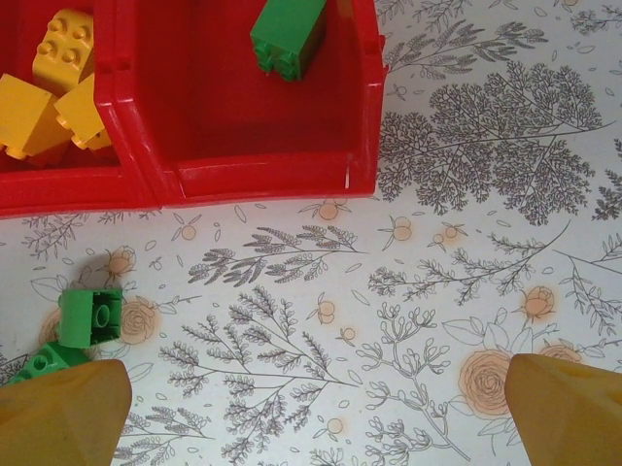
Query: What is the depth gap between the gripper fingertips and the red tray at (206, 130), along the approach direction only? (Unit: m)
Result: Approximately 0.181 meters.
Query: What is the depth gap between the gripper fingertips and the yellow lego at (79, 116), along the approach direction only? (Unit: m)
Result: Approximately 0.156 meters.
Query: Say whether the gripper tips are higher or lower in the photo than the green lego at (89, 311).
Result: In the photo, the gripper tips appear lower than the green lego at (89, 311).
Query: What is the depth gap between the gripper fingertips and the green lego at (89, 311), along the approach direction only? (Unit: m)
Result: Approximately 0.101 meters.
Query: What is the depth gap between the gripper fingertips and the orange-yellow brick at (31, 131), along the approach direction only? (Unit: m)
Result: Approximately 0.152 meters.
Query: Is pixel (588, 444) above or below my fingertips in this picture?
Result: In the picture, pixel (588, 444) is below the fingertips.
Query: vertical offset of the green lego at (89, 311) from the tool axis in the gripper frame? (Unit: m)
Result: It's 0.055 meters down in the gripper's frame.
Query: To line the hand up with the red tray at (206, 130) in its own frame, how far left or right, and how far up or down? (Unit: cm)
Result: It's 6.9 centimeters left and 2.8 centimeters up.
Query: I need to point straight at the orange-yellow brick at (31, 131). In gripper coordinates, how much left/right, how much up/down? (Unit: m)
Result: You'd move 0.163 meters left and 0.033 meters up.
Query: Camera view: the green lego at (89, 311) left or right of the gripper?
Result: Going by the photo, left.
